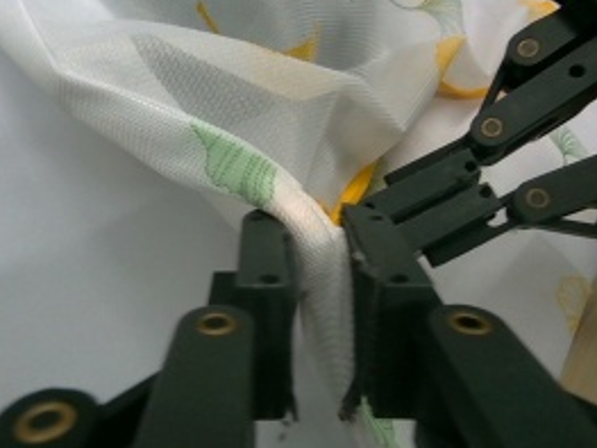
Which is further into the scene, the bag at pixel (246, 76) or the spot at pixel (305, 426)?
I'd go with the spot at pixel (305, 426).
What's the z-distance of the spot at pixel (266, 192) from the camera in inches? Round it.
The camera is 4 in from the spot at pixel (266, 192).
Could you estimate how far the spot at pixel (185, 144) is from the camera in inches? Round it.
Looks like 4 in.
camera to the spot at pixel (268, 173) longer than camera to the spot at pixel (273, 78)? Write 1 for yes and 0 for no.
0
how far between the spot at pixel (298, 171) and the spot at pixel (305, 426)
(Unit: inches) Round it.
Looks like 3 in.
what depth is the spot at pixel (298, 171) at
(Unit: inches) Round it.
About 6 in.
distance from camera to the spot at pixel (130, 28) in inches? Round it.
I'd say 5 in.
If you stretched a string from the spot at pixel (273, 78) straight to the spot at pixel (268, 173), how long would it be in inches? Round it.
roughly 2 in
